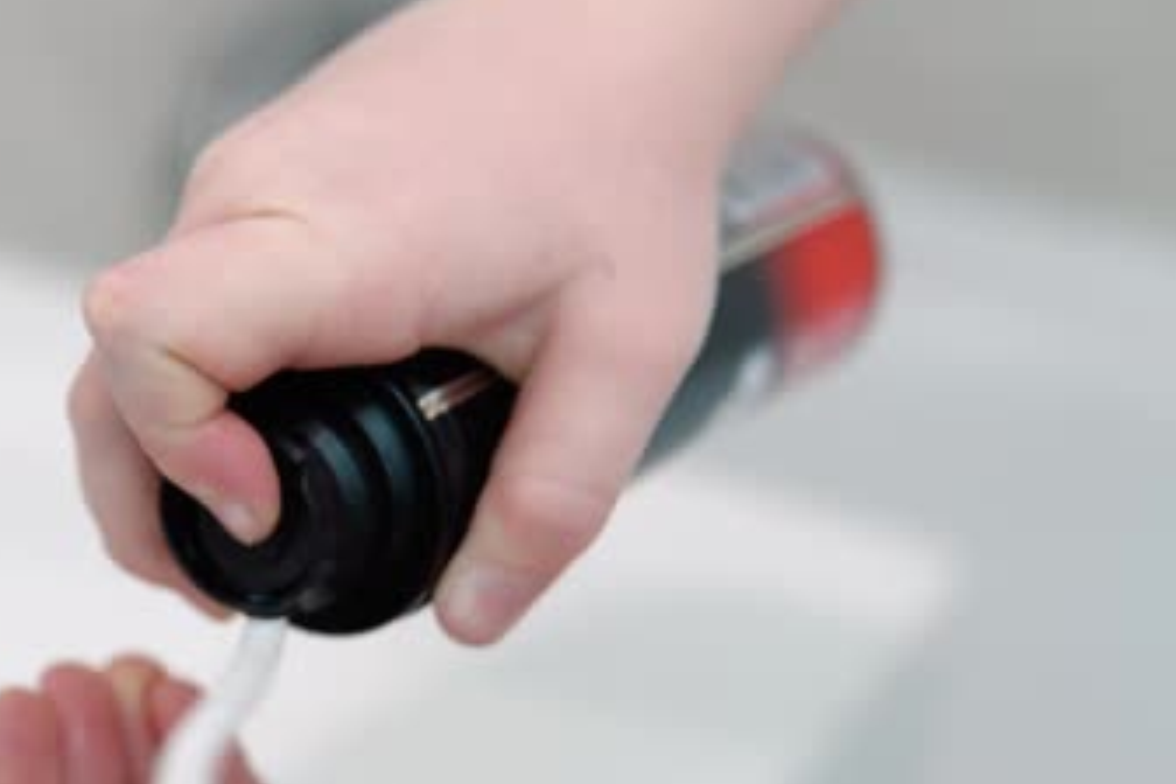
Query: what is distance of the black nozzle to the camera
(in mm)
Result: 538 millimeters
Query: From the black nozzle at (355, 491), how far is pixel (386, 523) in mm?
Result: 9 millimeters
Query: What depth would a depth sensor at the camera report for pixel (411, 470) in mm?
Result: 543 millimeters
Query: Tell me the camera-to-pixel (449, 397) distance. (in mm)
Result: 554 millimeters
